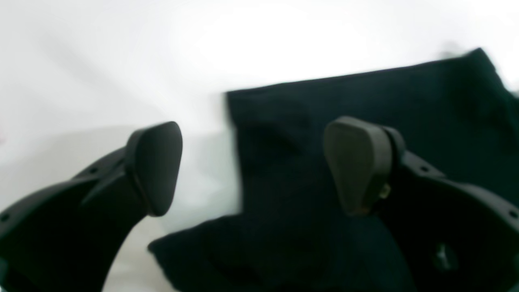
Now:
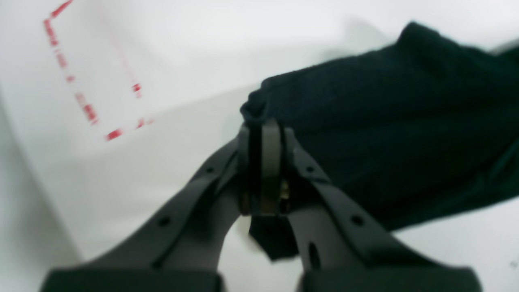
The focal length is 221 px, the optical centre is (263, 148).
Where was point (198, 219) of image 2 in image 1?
on the gripper
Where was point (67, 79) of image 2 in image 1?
out of view
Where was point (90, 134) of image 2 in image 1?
out of view
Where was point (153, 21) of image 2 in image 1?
out of view
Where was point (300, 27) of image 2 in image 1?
[274, 28]
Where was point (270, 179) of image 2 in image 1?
moved
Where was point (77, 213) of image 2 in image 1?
out of view
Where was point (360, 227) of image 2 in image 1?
on the gripper
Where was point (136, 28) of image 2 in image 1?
out of view
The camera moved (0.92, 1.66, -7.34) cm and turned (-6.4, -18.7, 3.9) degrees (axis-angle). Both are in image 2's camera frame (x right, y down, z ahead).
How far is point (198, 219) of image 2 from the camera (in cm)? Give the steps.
Match in image 1: it moves with the camera, so can't triangulate
Estimated depth ≈ 6.7 cm
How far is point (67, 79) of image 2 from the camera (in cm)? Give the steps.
Match in image 1: out of view, so can't triangulate
Estimated depth ≈ 26.4 cm
